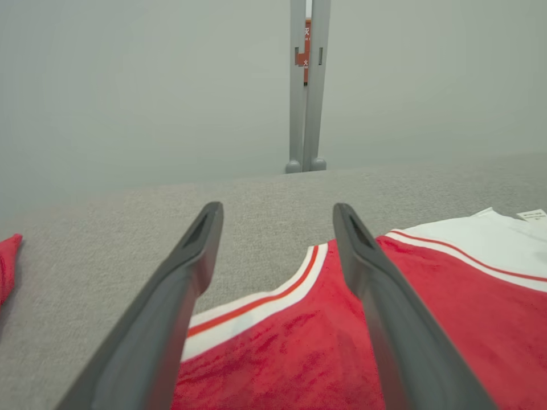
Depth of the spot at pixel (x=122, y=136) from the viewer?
61.1 cm.
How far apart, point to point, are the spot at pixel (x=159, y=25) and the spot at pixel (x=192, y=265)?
Roughly 59.3 cm in a straight line.
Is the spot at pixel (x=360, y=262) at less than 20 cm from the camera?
yes
